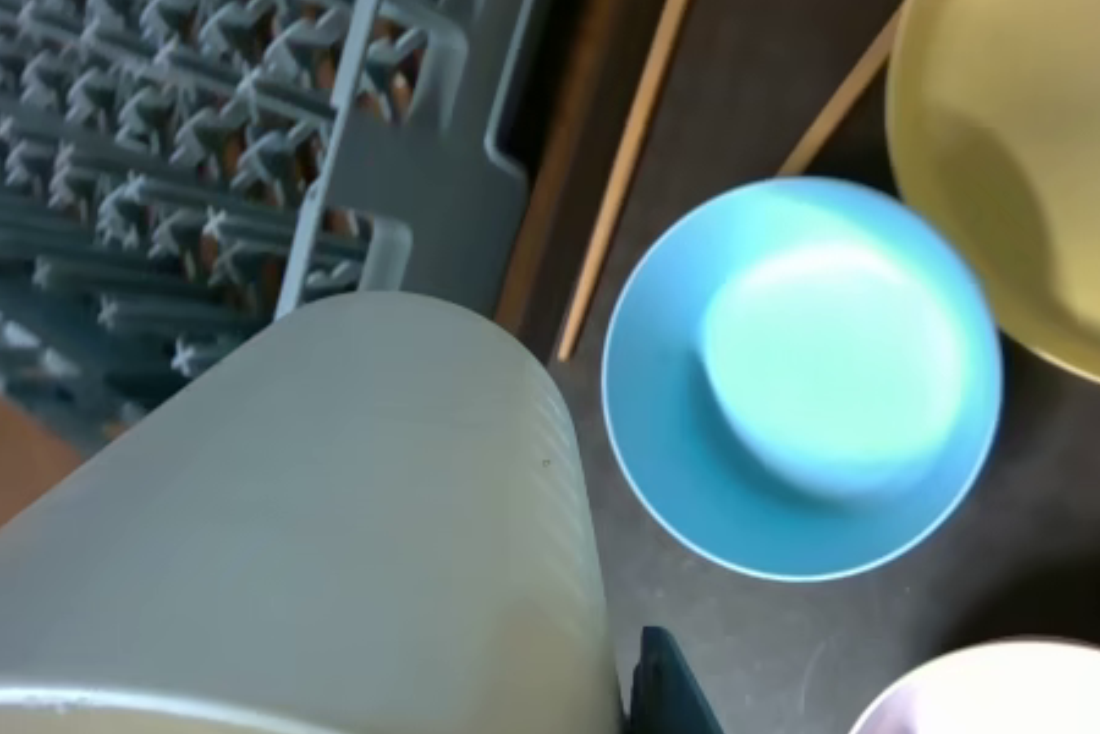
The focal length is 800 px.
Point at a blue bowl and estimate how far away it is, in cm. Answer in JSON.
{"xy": [800, 351], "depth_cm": 27.6}
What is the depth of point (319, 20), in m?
0.365
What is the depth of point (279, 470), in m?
0.073
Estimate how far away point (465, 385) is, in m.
0.108
